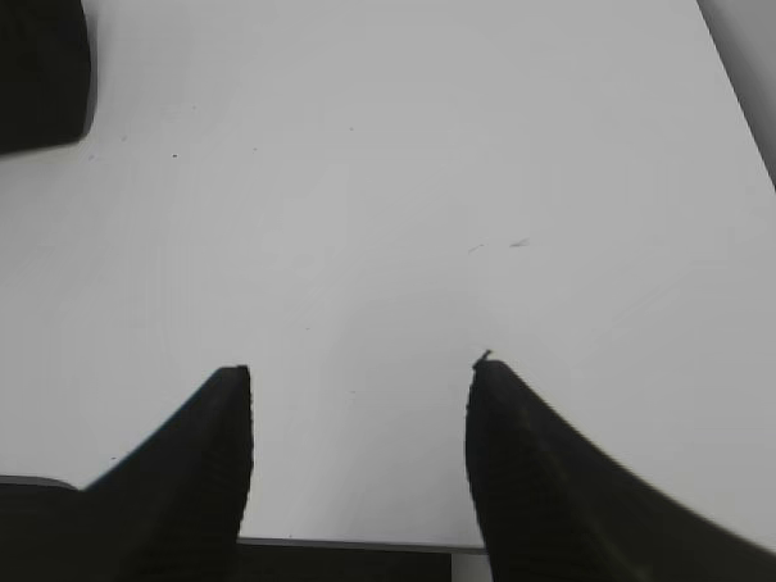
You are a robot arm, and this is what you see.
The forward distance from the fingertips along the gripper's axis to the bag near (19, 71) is 12 in.
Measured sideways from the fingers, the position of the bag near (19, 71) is 8 in to the left.
